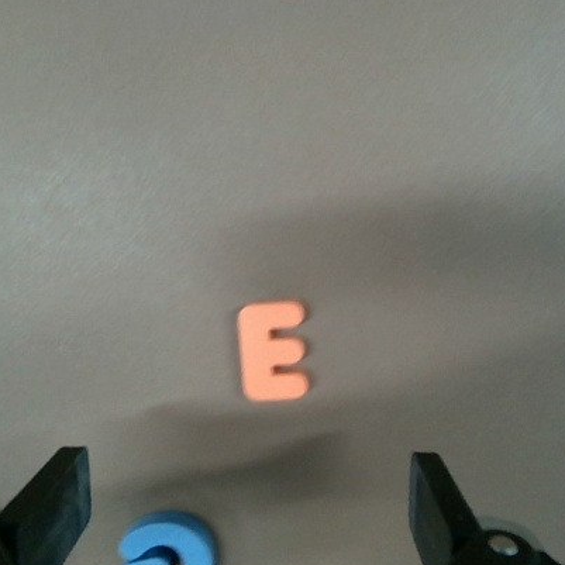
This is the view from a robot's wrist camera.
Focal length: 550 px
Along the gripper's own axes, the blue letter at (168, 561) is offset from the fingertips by 3.0 cm to the left, 4.0 cm down and 2.0 cm forward.
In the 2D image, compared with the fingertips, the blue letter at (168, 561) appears lower.
